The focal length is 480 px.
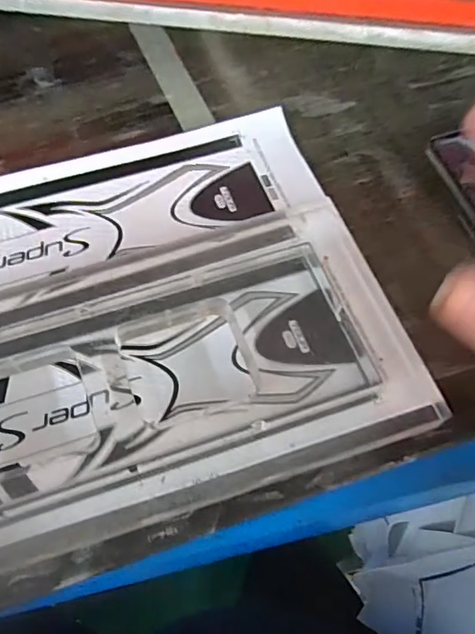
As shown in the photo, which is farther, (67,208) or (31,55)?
(31,55)

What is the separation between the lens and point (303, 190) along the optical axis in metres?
0.36

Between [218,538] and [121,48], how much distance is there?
1.240 feet

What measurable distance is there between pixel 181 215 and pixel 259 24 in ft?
0.42

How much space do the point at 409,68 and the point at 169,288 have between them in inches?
10.68

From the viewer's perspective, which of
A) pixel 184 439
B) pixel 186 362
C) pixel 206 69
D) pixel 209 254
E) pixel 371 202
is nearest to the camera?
pixel 184 439

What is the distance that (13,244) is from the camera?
1.042 ft

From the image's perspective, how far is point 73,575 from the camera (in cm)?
21.2

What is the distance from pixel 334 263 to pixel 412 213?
2.96 inches

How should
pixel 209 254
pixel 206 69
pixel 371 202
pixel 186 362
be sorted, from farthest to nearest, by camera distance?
pixel 206 69 > pixel 371 202 > pixel 209 254 > pixel 186 362

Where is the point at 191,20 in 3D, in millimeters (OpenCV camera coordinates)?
(-34, -181, 371)

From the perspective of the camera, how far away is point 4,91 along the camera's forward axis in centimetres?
39.6

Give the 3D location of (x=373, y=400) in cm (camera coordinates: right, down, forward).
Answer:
(7.3, 5.0, 27.2)

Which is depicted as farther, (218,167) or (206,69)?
(206,69)

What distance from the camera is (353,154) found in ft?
1.26

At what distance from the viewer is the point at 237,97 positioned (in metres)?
0.41

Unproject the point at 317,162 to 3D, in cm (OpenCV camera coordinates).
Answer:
(5.0, -9.5, 37.3)

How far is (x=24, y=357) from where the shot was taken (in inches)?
10.09

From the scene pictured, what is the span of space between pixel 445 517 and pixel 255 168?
1.173 ft

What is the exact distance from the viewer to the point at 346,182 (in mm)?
366

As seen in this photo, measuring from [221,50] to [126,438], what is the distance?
32.0 centimetres

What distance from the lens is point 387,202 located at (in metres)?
0.36

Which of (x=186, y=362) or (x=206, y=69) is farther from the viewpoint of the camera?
(x=206, y=69)
